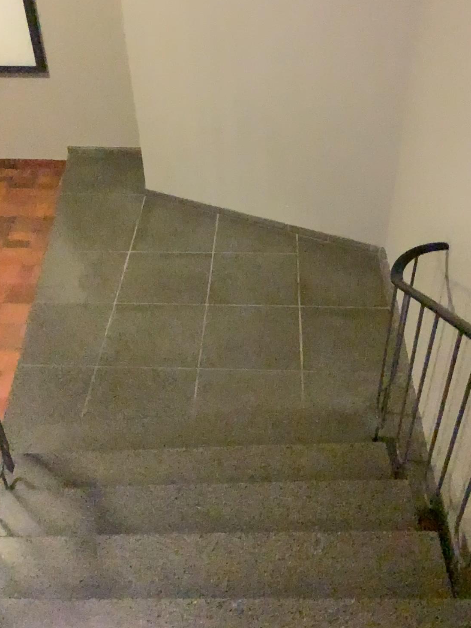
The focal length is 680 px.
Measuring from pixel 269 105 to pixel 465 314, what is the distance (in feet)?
7.30

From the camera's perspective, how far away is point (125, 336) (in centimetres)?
409

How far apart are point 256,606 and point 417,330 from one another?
5.24 ft

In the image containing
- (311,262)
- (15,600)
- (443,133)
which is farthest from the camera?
(311,262)

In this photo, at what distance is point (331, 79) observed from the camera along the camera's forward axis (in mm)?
3988

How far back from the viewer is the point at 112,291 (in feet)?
14.5

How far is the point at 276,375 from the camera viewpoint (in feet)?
12.5

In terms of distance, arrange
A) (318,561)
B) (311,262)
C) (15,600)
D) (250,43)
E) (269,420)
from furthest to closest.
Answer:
(311,262) → (250,43) → (269,420) → (318,561) → (15,600)

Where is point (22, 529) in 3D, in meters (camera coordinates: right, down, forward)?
(-0.76, 0.77, 2.50)

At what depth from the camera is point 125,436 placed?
11.0 ft

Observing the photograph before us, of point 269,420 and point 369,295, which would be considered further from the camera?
point 369,295

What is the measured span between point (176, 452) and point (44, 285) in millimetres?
1836

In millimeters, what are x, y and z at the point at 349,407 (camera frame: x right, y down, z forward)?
(589, 478, 3539)

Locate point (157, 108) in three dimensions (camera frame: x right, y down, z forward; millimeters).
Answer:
(-546, -1434, 4688)

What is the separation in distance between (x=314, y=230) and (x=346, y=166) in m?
0.60

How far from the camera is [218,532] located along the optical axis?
2.45 m

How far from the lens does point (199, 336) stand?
408cm

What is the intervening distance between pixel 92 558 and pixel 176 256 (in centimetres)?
266

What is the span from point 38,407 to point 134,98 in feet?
7.44

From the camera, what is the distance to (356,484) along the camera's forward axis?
9.25 feet

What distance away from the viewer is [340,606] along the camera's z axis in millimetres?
2050

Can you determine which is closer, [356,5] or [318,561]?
[318,561]
